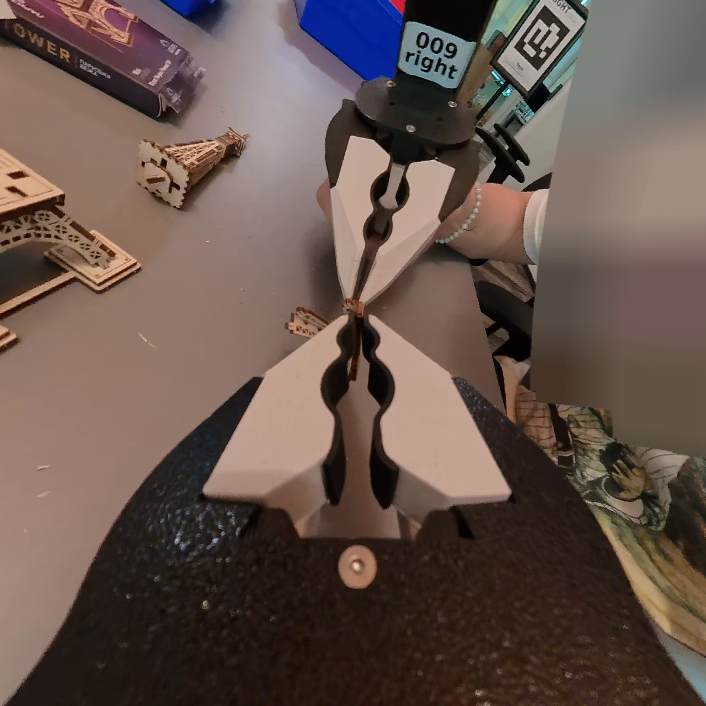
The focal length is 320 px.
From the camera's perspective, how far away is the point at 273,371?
0.099m

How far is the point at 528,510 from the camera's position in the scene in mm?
61

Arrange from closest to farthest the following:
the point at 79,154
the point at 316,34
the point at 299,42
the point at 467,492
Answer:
the point at 467,492, the point at 79,154, the point at 299,42, the point at 316,34

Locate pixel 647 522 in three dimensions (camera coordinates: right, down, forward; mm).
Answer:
(241, 138, 255)

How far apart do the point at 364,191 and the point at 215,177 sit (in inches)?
5.10

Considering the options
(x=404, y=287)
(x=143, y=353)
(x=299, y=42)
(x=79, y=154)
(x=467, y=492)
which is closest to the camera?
(x=467, y=492)

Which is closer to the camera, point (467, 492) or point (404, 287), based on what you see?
point (467, 492)

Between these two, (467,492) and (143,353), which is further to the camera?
(143,353)

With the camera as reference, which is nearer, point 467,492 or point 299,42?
point 467,492

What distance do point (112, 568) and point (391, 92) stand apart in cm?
24.4

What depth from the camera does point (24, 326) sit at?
12.4 centimetres

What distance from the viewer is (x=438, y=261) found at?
14.71 inches

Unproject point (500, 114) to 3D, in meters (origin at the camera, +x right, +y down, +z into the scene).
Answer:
(2.003, -3.222, 4.195)

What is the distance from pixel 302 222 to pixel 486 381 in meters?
0.217

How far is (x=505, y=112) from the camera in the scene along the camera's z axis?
416.2 cm

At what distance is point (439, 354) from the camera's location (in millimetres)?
274

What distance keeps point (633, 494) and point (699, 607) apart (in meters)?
0.077

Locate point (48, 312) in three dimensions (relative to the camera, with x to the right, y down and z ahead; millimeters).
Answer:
(-123, -16, 131)

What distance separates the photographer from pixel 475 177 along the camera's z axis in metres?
0.177

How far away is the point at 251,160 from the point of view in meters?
0.262

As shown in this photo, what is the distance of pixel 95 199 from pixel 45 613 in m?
0.176

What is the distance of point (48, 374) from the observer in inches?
4.75

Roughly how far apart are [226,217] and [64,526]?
0.596 ft
